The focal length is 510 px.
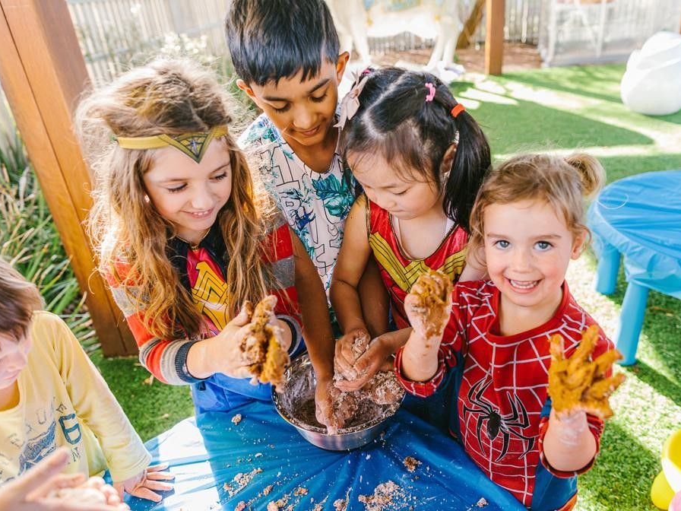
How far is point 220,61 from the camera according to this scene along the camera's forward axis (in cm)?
639

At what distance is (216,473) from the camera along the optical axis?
1.62 m

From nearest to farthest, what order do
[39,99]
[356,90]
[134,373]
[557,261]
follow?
[557,261] < [356,90] < [39,99] < [134,373]

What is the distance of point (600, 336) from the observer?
1.25 metres

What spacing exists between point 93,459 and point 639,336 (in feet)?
9.03

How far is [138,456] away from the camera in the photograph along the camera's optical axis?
62.8 inches

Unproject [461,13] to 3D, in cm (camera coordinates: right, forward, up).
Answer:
(232, 969, 462)

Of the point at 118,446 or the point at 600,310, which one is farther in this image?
the point at 600,310

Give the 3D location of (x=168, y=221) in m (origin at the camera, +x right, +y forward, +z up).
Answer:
(-0.50, 1.51, 0.10)

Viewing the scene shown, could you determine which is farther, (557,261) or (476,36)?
(476,36)

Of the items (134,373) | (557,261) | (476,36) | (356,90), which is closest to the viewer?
(557,261)

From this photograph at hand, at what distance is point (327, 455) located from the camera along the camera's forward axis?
1594 millimetres

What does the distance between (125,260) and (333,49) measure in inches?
36.2

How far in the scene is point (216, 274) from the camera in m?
1.61

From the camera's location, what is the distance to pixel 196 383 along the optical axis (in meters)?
1.86

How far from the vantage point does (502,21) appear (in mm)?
7498

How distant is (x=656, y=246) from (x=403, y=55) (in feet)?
26.8

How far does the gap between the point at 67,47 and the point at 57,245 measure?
1.46 metres

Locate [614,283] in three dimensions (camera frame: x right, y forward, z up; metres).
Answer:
(1.79, 3.28, -0.18)

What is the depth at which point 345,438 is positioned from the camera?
1520 mm

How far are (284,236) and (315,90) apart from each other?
476 mm

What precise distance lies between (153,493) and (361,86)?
54.3 inches
